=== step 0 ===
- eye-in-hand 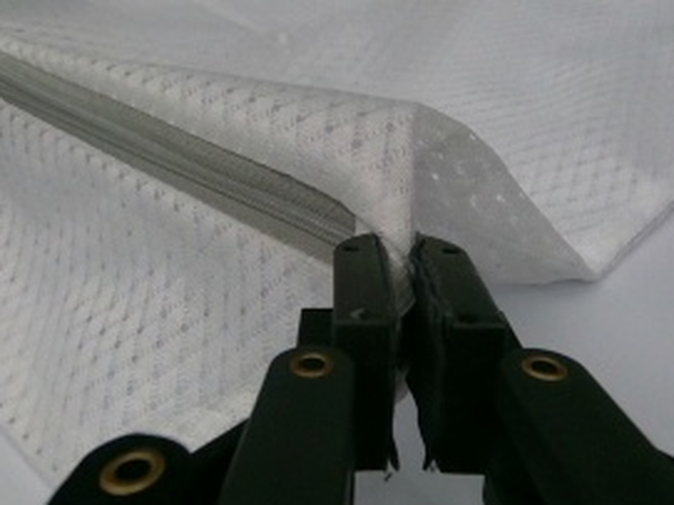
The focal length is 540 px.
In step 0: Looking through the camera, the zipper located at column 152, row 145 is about 14 cm away.
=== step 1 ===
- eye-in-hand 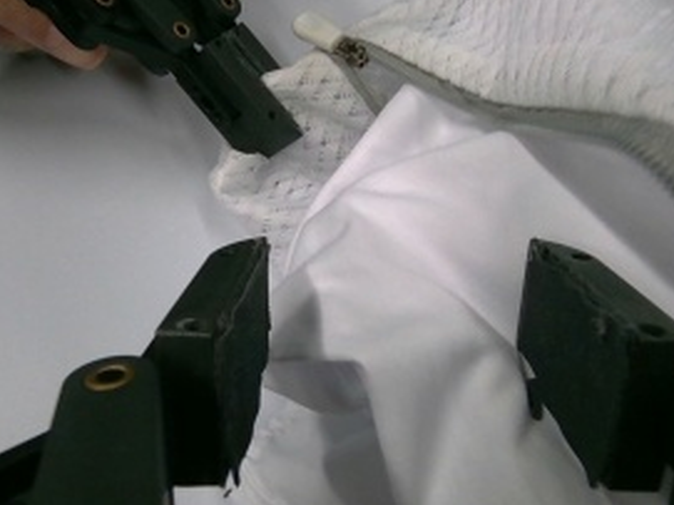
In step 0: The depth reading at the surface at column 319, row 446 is 6 cm.
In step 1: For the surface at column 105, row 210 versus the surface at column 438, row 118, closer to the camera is the surface at column 438, row 118.
